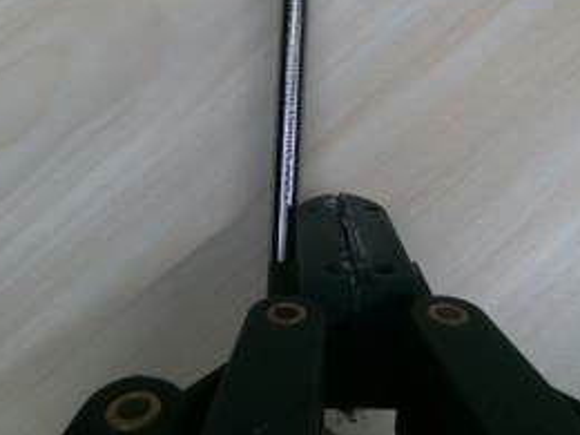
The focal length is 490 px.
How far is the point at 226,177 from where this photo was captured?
12.2 centimetres

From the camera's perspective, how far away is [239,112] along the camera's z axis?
123 mm

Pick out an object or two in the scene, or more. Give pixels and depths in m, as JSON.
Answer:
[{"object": "bright shaft", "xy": [291, 94], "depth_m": 0.119}]

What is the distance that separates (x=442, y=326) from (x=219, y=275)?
0.211 feet

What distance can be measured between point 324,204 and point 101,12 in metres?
0.08

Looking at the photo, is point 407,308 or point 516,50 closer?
point 407,308

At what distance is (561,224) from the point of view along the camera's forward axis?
0.396ft

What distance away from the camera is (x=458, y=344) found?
0.07 meters

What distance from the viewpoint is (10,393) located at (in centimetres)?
11.9

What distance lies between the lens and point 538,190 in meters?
0.12

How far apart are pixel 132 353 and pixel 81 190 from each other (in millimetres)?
42

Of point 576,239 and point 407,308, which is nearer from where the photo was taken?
point 407,308

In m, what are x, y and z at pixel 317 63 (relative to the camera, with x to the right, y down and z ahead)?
(0.007, -0.040, 0.124)

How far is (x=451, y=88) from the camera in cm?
12.4

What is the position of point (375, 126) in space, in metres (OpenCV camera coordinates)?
(0.022, -0.023, 0.123)

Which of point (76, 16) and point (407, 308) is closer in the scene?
point (407, 308)

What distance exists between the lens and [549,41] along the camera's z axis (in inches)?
4.89

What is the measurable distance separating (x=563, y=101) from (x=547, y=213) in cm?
2.9
